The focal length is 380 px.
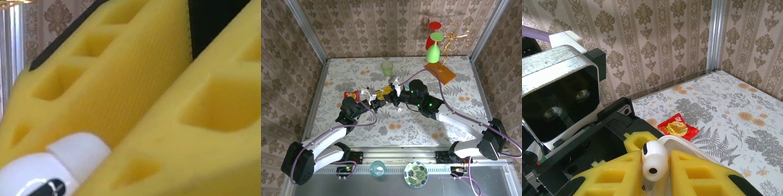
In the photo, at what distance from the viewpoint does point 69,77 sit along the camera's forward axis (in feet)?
0.252

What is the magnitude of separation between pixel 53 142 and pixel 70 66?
0.066 feet

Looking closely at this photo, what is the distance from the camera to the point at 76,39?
0.278ft

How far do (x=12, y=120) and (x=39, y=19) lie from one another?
2.677 feet

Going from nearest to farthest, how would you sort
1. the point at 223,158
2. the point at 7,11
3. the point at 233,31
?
the point at 223,158 → the point at 233,31 → the point at 7,11

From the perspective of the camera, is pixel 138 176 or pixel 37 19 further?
pixel 37 19

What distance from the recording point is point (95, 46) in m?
0.083

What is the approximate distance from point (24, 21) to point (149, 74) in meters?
0.833

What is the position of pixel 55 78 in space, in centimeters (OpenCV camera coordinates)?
(-1.6, -0.4, 7.8)

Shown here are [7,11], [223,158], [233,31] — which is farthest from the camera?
[7,11]

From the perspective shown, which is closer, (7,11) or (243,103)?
(243,103)

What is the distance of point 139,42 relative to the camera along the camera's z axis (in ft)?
0.253

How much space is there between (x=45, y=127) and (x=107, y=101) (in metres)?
0.014

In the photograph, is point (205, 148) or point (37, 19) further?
point (37, 19)

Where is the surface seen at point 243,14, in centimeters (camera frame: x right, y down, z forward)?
(1.8, -1.3, 6.7)

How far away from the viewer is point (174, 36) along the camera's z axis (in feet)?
0.280

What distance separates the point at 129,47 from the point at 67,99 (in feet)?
0.054

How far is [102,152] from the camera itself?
0.180 ft

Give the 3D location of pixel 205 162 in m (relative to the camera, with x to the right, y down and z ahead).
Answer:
(0.008, 0.007, 0.043)

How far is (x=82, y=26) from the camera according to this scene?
0.290ft

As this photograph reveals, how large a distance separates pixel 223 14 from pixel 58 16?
76.4 centimetres

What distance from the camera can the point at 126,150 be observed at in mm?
50

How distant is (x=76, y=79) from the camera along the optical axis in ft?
0.246
